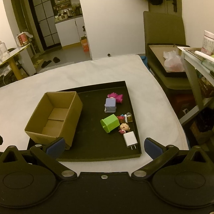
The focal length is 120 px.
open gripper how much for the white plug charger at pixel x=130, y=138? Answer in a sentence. From the image, the width of the white plug charger at pixel x=130, y=138 is estimated at 0.036 metres.
